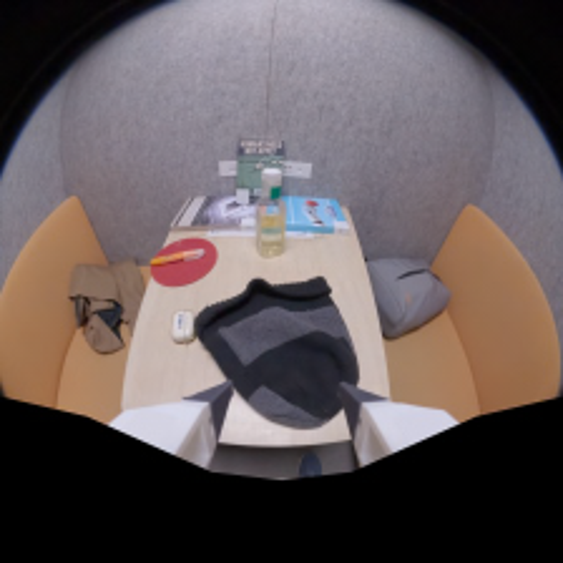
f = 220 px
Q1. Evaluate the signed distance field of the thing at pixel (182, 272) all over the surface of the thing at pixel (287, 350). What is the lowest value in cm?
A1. around 12.6 centimetres

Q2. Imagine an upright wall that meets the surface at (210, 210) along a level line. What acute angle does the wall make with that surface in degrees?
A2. around 88°

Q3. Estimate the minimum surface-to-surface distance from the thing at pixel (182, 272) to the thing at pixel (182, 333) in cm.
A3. around 9.9 centimetres

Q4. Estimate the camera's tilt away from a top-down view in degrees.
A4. around 44°

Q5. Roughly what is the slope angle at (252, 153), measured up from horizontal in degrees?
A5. around 63°

